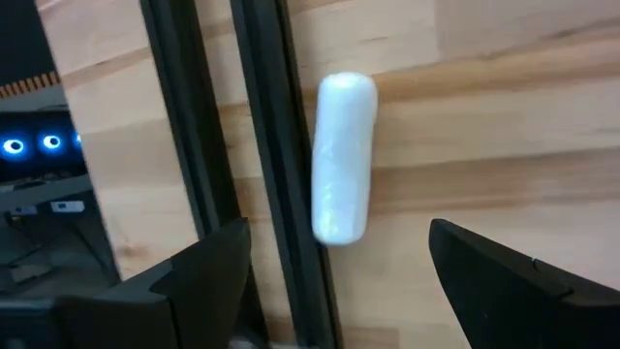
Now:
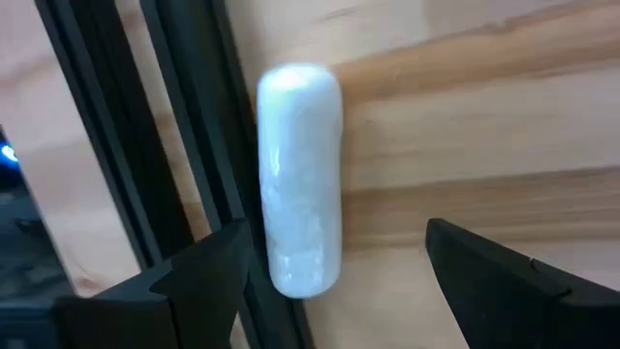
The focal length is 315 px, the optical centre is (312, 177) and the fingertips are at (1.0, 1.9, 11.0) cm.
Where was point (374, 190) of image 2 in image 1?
[395, 167]
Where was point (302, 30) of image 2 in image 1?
[350, 49]
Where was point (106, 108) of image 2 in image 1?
[186, 98]
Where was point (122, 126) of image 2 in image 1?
[197, 112]
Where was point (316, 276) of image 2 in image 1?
[347, 231]
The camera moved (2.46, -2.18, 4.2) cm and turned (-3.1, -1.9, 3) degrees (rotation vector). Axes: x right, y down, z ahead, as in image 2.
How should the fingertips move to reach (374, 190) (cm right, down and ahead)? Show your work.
In image 1: (395, 167)
Lens distortion: small
Corrected for the turn = (395, 167) rotated by (3.1, 1.9, -3) degrees = (405, 145)
Disparity in y = 145 - 190 = -45 px
Pixels from centre = 145 - 177 = -32 px
Depth = (focal length × move down - pixels from centre × move ahead) / disparity = (315 × (-2.18) - (-32) × 4.2) / (-45) = (-686.7 - (-134.4)) / (-45) = -552.3 / (-45) = 12.3 cm
Right of the camera = (x - centre x) × depth / focal length = (374 - 312) × 12.3 / 315 = 2.4 cm
Down from the camera = (y - centre y) × depth / focal length = (190 - 177) × 12.3 / 315 = 0.5 cm
Offset = (right, down, depth) - fingertips = (2.4, 0.5, 12.3) - (1.0, 1.9, 11.0) = (1.4, -1.4, 1.3) cm
Would closing now pinch that exact spot? no
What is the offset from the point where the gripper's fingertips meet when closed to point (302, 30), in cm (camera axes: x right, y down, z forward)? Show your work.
In image 1: (350, 49)
Lens distortion: small
Corrected for the turn = (350, 49) rotated by (3.1, 1.9, -3) degrees = (354, 26)
Disparity in x = 354 - 302 = 52 px
Pixels from centre = 354 - 312 = 42 px
Depth = (focal length × move right - pixels from centre × move ahead) / disparity = (315 × 2.46 - 42 × 4.2) / 52 = (774.9 - 176.4) / 52 = 598.5 / 52 = 11.5 cm
Right of the camera = (x - centre x) × depth / focal length = (302 - 312) × 11.5 / 315 = -0.4 cm
Down from the camera = (y - centre y) × depth / focal length = (30 - 177) × 11.5 / 315 = -5.4 cm
Offset = (right, down, depth) - fingertips = (-0.4, -5.4, 11.5) - (1.0, 1.9, 11.0) = (-1.4, -7.3, 0.5) cm
Would closing now pinch that exact spot? no
